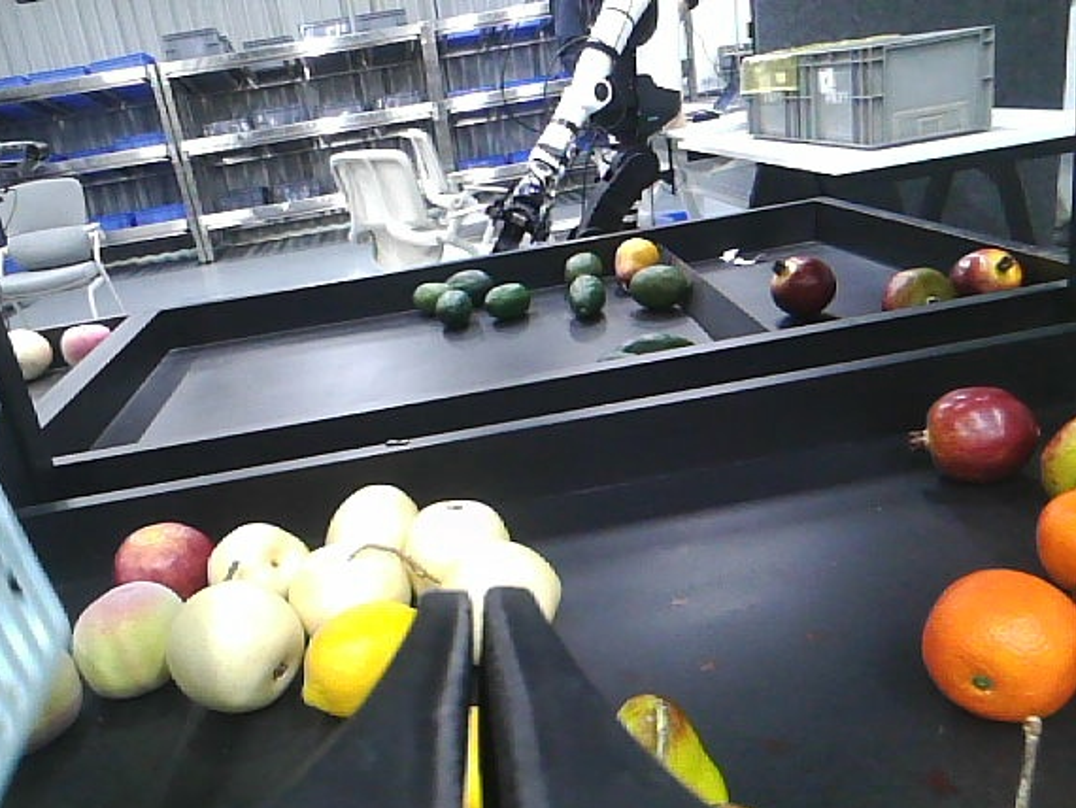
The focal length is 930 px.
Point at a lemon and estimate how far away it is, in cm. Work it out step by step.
Location: (353, 646)
Endpoints: (318, 707), (379, 601)
Apparent span = √((379 − 318)² + (707 − 601)²) = 122 px
Actual span ≈ 7.5 cm
Distance from the camera = focal length × actual span / apparent span = 930 × 7.5 / 122 = 57.2 cm
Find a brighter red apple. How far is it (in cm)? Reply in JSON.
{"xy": [161, 552], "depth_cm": 72.6}
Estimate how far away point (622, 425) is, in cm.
84.2
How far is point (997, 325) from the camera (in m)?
0.96
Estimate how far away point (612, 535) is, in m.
0.77
